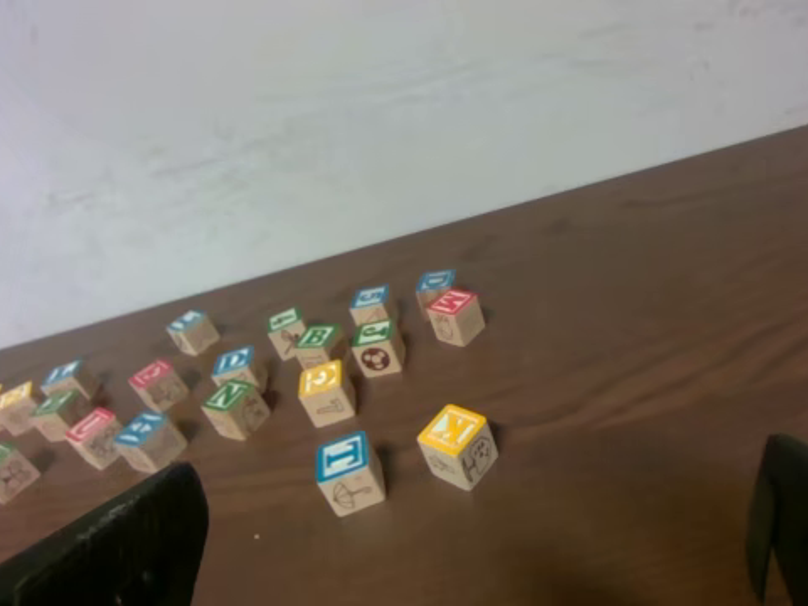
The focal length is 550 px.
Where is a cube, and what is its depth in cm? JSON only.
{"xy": [457, 443], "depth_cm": 29.2}
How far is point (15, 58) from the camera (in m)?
0.51
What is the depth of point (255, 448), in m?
0.38
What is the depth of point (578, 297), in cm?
43.1
